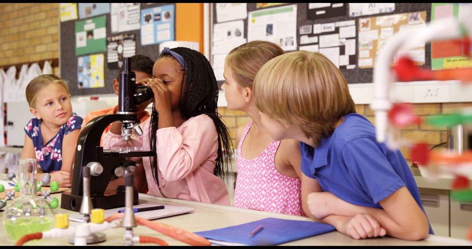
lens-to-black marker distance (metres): 1.65
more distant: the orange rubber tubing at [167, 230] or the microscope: microscope
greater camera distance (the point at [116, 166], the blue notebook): point at [116, 166]
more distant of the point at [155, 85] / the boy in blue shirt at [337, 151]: point at [155, 85]
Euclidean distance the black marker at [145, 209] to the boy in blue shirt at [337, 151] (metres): 0.49
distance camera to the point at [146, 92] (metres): 1.83
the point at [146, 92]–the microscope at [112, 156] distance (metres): 0.20
